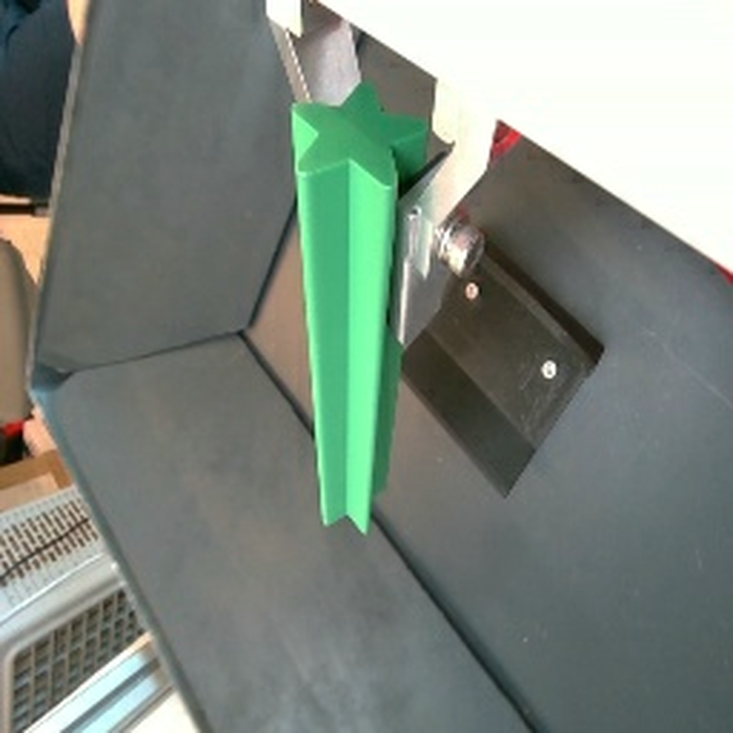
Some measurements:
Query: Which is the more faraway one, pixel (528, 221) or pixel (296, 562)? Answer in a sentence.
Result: Between pixel (528, 221) and pixel (296, 562), the one lying at greater depth is pixel (296, 562).
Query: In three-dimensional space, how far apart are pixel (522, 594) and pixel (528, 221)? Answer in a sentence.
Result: Pixel (528, 221) lies at a distance from pixel (522, 594) of about 9.1 inches.
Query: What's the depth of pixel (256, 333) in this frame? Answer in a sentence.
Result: Seen from the camera, pixel (256, 333) lies at a depth of 20.1 inches.
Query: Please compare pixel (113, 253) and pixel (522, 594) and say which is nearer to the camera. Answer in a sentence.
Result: Between pixel (522, 594) and pixel (113, 253), the nearer to the camera turns out to be pixel (522, 594).
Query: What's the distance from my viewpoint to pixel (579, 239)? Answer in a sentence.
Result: The distance from the camera to pixel (579, 239) is 12.8 inches.
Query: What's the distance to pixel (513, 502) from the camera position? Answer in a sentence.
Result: From the lens, pixel (513, 502) is about 14.7 inches away.
